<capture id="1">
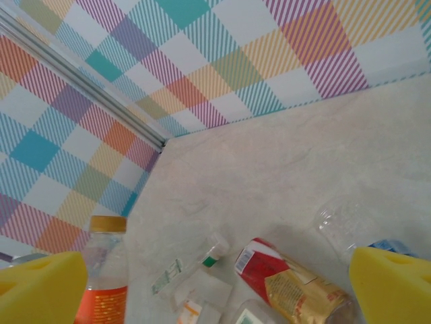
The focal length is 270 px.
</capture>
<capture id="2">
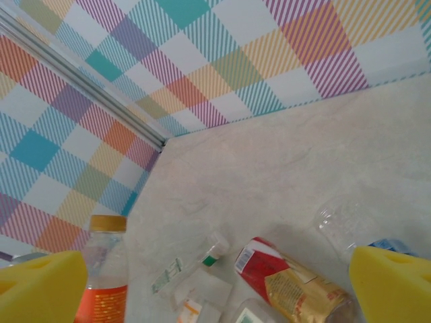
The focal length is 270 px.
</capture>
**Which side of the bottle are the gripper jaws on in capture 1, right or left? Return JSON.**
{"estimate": "right"}

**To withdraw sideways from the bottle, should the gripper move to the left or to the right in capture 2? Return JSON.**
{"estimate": "right"}

